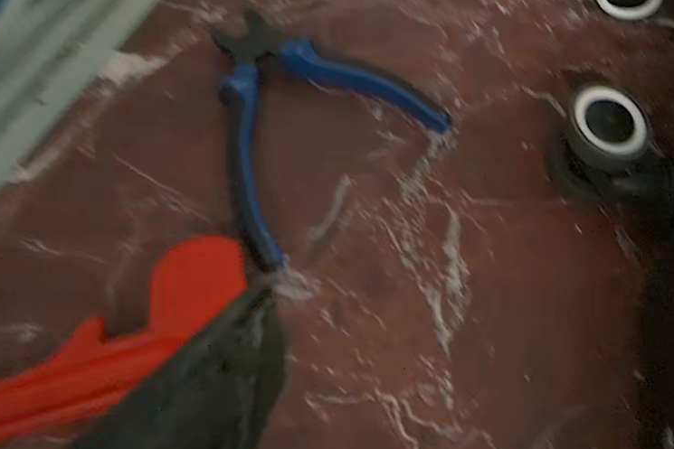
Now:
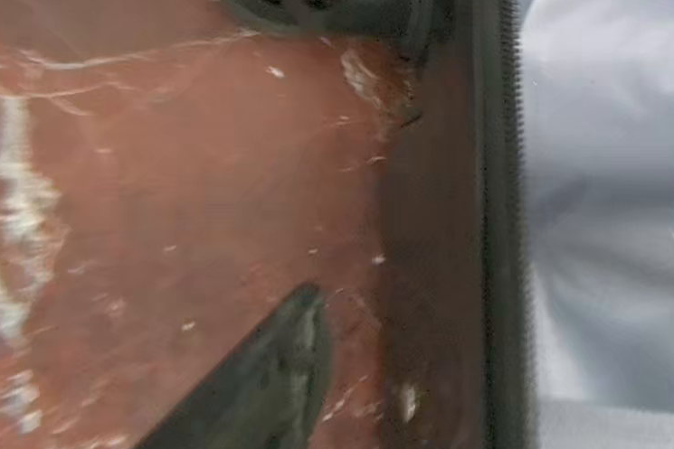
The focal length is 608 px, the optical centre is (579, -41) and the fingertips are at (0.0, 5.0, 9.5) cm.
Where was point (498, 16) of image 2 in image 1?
out of view
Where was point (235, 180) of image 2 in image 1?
[555, 292]
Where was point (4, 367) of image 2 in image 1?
[440, 363]
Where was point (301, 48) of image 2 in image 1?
[592, 217]
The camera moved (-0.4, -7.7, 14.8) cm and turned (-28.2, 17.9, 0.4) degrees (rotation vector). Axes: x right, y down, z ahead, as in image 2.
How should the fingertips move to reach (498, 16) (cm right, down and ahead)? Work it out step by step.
Same point in image 1: out of view, so can't triangulate
Estimated depth ≈ 15.7 cm
Right of the camera = (x - centre x) * depth / focal length = (498 - 579) * 15.7 / 608 = -2.1 cm
Down from the camera = (y - centre y) * depth / focal length = (16 - (-41)) * 15.7 / 608 = 1.5 cm
From the fingertips = (right, down, depth) - fingertips = (-2.1, 1.5, 15.7) - (0.0, 5.0, 9.5) = (-2.1, -3.5, 6.2) cm
Between the fingers? no
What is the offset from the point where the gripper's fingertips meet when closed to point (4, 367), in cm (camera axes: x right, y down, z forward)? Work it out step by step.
Same point in image 1: (440, 363)
Lens distortion: small
Without the rotation = (440, 363) rotated by (28.2, -17.9, -0.4) degrees = (263, 39)
Disparity in y = 39 - 367 = -328 px
Pixels from centre = 39 - (-41) = 80 px
Depth = (focal length * move down - pixels from centre * move ahead) / disparity = (608 * (-7.7) - 80 * 14.8) / (-328) = (-4681.6 - 1184) / (-328) = -5865.6 / (-328) = 17.9 cm
Right of the camera ≈ -17.0 cm
Down from the camera ≈ 11.3 cm
From the fingertips = (right, down, depth) - fingertips = (-17.0, 11.3, 17.9) - (0.0, 5.0, 9.5) = (-17.0, 6.3, 8.4) cm
Between the fingers? no
